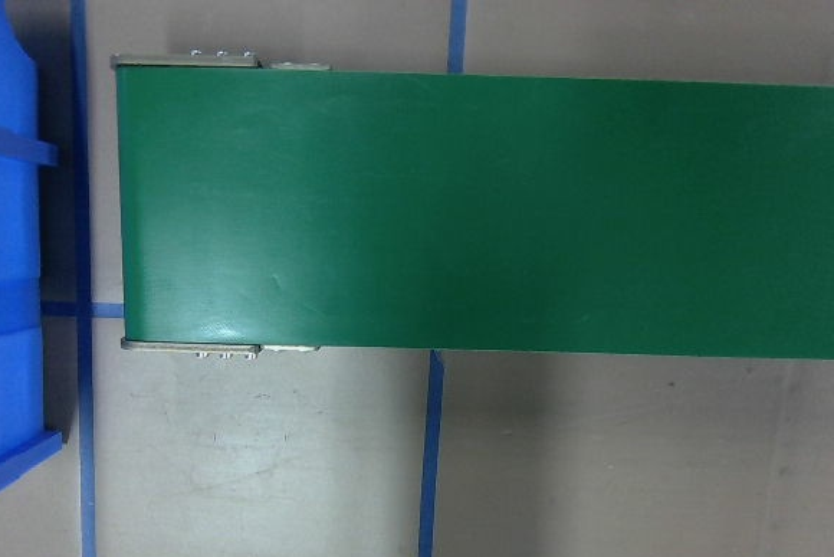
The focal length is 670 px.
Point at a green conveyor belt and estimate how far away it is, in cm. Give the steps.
Pixel: (489, 216)
Endpoints: (470, 348), (479, 76)
Span in pixels = sqrt((479 - 470)^2 + (348 - 76)^2) = 272 px
True span ≈ 14.9 cm
Distance = focal length * true span / span in pixels = 670 * 14.9 / 272 = 36.7 cm
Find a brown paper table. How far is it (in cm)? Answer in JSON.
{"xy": [633, 477], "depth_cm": 46.7}
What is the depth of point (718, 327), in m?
0.38
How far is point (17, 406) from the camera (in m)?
0.42
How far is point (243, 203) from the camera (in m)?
0.37
